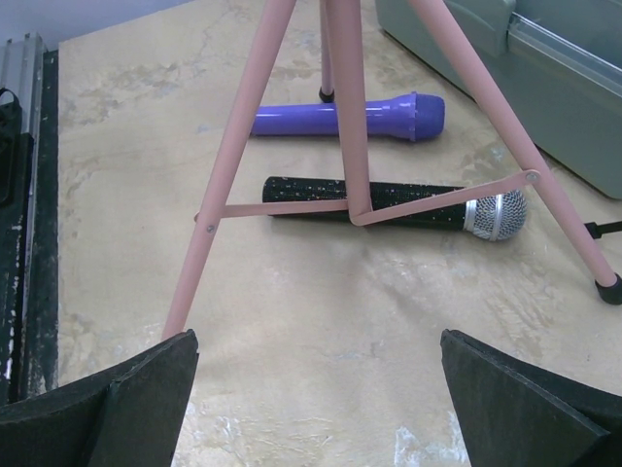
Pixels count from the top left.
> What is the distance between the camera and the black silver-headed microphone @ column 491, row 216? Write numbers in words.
Three hundred forty-eight millimetres.
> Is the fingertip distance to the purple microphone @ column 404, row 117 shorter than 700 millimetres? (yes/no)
Yes.
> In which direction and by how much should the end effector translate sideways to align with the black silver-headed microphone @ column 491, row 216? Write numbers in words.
One hundred forty-two millimetres right.
